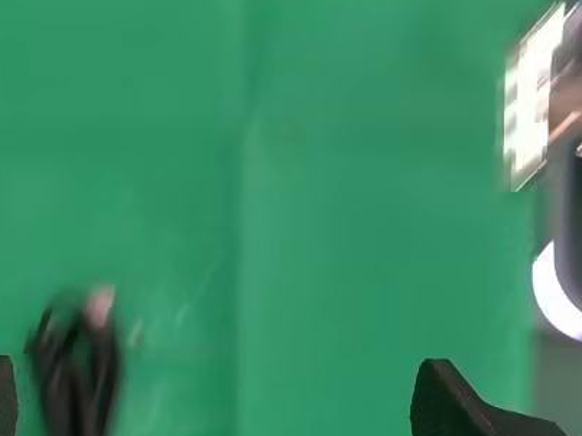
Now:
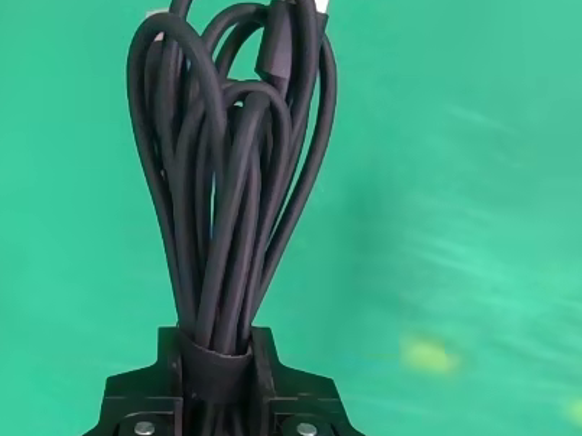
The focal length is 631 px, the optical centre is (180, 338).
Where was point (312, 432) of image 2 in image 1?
on the gripper
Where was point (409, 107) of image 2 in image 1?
out of view
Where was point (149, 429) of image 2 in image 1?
on the gripper
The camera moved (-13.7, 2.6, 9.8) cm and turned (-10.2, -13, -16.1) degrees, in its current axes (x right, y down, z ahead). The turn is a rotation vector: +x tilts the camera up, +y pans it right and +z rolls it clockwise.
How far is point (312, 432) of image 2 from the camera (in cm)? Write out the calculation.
Same point in image 1: it moves with the camera, so can't triangulate
Depth ≈ 12.0 cm
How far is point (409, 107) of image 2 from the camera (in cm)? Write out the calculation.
Same point in image 1: out of view, so can't triangulate
Depth ≈ 24.5 cm
